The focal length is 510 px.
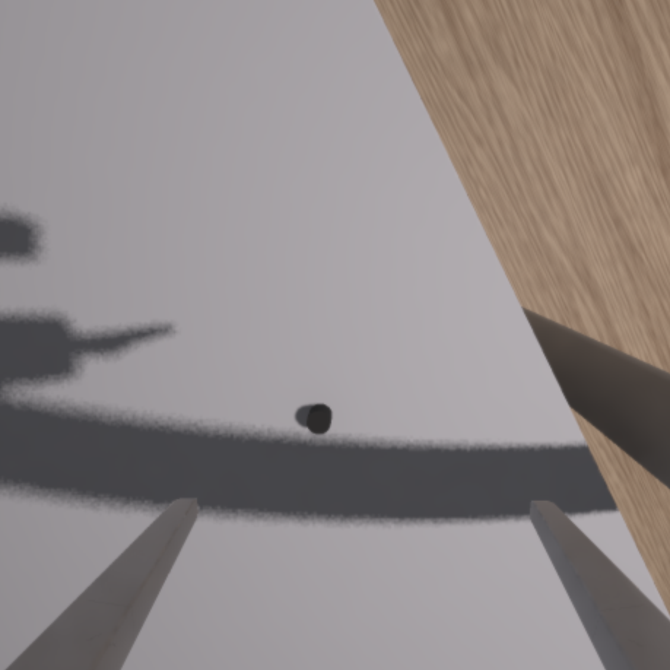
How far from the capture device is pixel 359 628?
0.435m

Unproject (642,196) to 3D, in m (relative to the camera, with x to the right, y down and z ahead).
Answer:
(0.605, -0.271, 0.984)

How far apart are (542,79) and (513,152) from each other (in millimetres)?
135

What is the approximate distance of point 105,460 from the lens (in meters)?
0.416

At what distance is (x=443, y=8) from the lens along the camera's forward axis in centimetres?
94.4

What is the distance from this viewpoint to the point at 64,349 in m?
0.400

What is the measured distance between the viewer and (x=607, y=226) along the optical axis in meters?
0.998

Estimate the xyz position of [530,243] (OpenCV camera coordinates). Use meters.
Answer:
(0.394, -0.184, 1.012)

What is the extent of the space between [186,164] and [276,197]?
6.7 centimetres

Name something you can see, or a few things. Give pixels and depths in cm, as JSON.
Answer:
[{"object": "cap", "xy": [318, 419], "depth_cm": 38.0}]

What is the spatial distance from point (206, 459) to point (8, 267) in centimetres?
20.5

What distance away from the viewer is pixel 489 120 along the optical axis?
97.4cm

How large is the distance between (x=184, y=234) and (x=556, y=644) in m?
0.466

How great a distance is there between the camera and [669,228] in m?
0.992

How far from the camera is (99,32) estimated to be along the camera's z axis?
0.356 m
